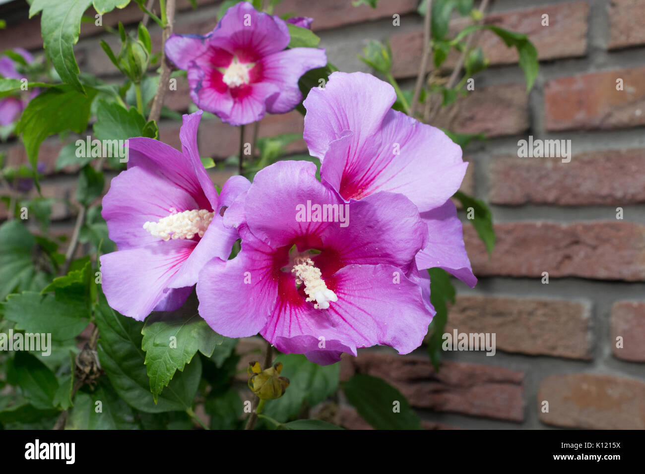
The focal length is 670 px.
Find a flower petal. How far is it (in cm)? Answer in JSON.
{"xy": [397, 162], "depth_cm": 27.4}
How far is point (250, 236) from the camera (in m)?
0.25
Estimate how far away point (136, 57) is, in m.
0.33
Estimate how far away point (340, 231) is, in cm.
25.8
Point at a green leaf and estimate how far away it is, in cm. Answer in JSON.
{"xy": [134, 367], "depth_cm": 31.6}
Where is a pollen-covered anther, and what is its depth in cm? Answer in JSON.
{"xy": [180, 224], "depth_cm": 27.4}
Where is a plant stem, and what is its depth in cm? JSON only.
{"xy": [257, 398], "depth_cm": 30.0}
